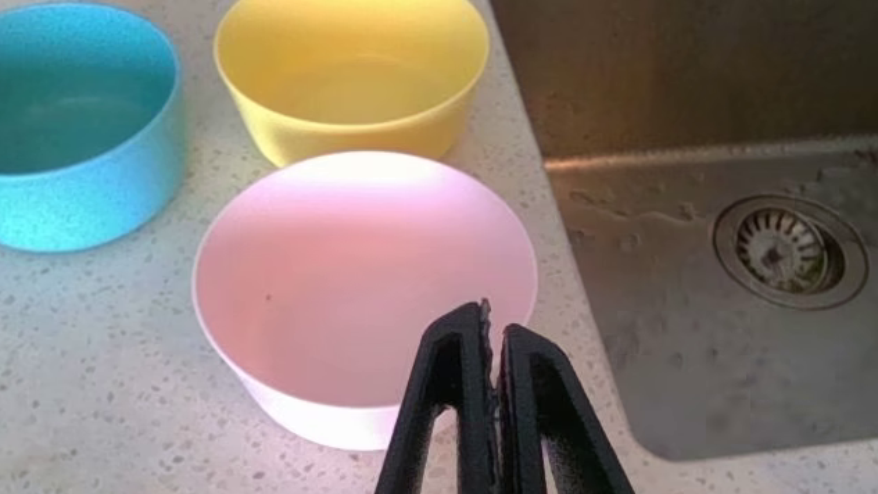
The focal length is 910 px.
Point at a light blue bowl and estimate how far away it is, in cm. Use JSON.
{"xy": [40, 111], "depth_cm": 42.2}
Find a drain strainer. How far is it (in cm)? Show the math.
Location: (787, 243)
Edges: (714, 226), (865, 277)
Size in pixels = √((865 - 714)² + (277 - 226)²) = 159 px
True size ≈ 12.1 cm
Depth = focal length · true size / size in pixels = 910 · 12.1 / 159 = 69.3 cm
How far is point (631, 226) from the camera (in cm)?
72.7
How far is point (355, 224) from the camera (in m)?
0.370
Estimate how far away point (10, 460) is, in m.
0.331
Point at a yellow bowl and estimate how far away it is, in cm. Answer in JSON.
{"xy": [355, 38], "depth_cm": 45.2}
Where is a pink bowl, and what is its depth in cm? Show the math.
Location: (368, 239)
Edges: (243, 382), (470, 178)
Size in pixels = √((470 - 243)² + (382 - 178)²) = 305 px
True size ≈ 11.6 cm
Depth = focal length · true size / size in pixels = 910 · 11.6 / 305 = 34.6 cm
